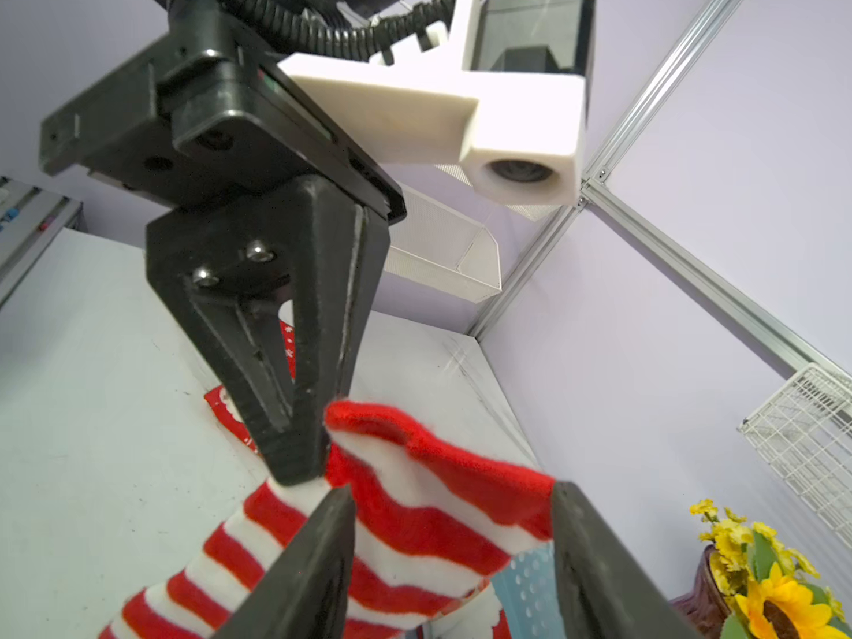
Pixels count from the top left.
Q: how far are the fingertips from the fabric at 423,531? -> roughly 1.4 centimetres
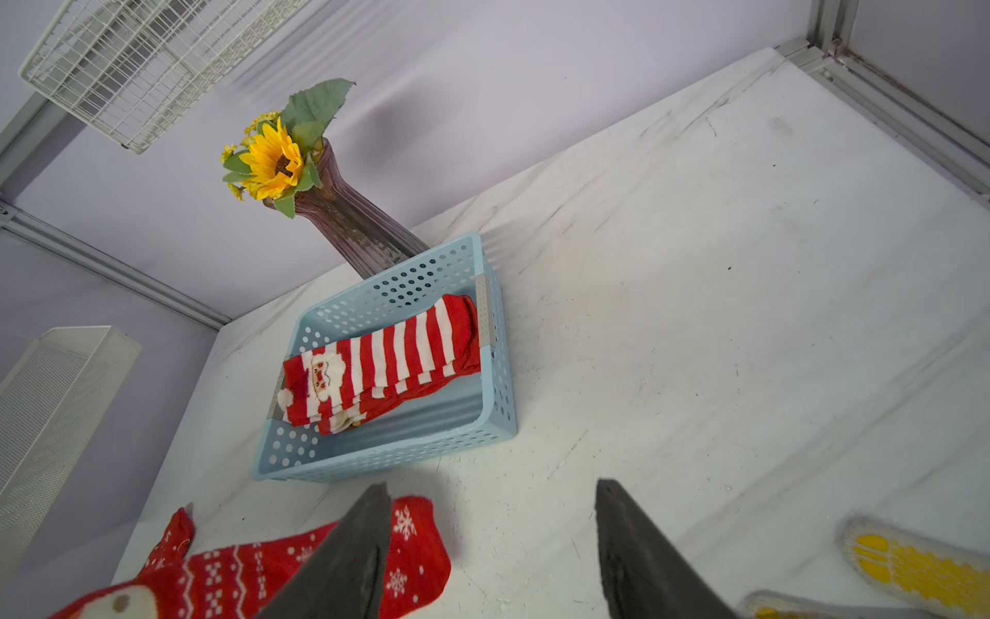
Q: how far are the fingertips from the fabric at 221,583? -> roughly 26.1 centimetres
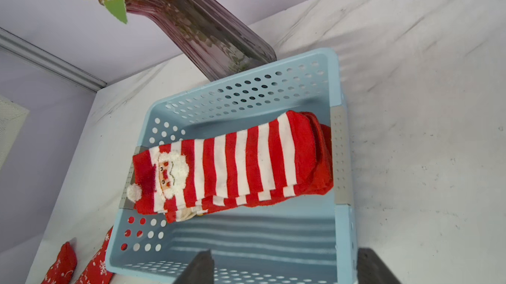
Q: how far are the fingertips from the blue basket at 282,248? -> roughly 20.8 centimetres
